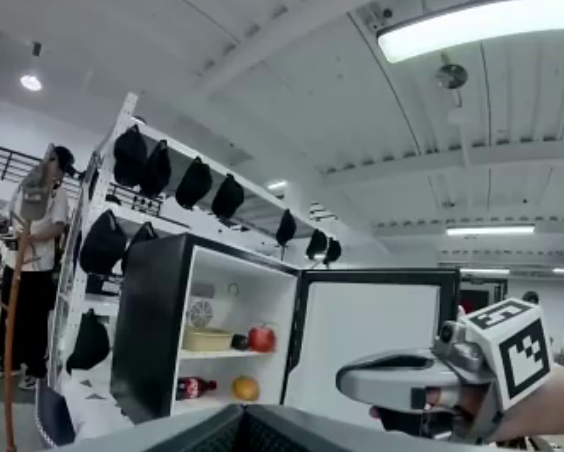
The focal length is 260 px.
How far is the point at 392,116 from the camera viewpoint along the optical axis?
93.57 inches

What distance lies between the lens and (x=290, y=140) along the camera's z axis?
295.6 cm

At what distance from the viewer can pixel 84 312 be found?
31.61 inches

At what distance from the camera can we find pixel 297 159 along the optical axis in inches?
125.39

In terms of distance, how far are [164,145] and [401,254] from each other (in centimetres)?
507.8

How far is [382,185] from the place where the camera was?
11.499 ft

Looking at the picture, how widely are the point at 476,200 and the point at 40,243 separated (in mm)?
4856

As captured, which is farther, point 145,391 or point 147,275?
point 147,275

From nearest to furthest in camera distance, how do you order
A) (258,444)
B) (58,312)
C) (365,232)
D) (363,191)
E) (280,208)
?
1. (258,444)
2. (58,312)
3. (280,208)
4. (363,191)
5. (365,232)

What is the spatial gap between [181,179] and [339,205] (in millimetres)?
2905

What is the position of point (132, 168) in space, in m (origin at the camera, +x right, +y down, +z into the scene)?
(-0.625, -0.270, 0.998)

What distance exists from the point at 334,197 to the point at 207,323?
3307 millimetres

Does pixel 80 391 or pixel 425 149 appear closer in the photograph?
pixel 80 391

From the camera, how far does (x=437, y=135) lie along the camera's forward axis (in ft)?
8.08

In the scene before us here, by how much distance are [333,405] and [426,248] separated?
5132 mm

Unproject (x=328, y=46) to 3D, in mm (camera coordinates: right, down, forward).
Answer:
(359, -1320, 1789)

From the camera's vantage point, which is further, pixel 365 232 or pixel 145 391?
pixel 365 232

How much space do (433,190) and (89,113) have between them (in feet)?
14.28

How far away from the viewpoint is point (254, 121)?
8.759 feet

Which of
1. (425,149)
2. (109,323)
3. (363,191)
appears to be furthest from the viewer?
(363,191)

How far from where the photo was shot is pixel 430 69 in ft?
5.82

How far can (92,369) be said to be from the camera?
724 mm

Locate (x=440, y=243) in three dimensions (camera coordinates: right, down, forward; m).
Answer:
(3.051, 0.227, 4.688)
